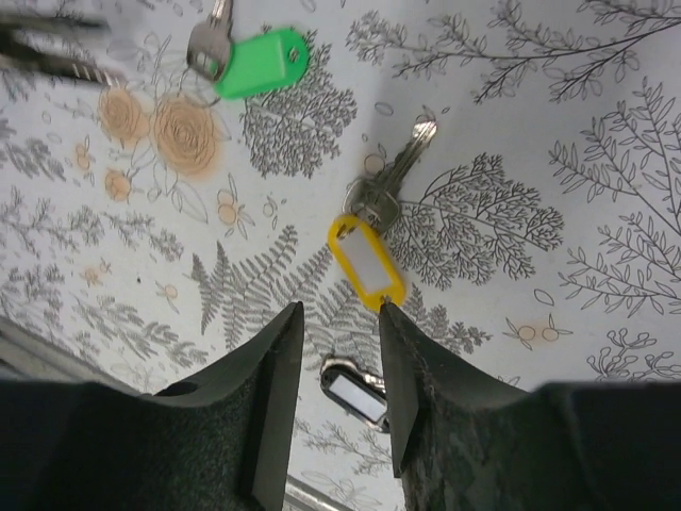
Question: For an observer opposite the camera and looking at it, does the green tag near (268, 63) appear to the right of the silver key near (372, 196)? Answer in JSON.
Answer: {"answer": "yes"}

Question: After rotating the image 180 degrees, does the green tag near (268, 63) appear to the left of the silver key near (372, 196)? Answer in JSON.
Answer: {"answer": "no"}

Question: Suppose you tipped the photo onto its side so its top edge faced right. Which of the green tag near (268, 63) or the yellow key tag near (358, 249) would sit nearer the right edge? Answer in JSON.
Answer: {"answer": "the green tag"}

